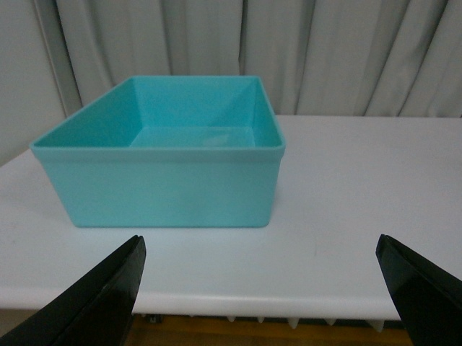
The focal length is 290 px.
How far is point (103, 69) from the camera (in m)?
0.593
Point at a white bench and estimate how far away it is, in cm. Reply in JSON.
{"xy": [362, 201], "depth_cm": 39.1}
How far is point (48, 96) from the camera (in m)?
0.564
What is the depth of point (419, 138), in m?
0.586
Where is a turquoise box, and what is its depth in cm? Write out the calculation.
Pixel: (170, 183)
Edges: (33, 151), (284, 151)
Size in pixels = 284 − 33 = 251 px
True size ≈ 24.0 cm
Distance = focal length × true size ÷ size in pixels = 290 × 24.0 ÷ 251 = 27.7 cm
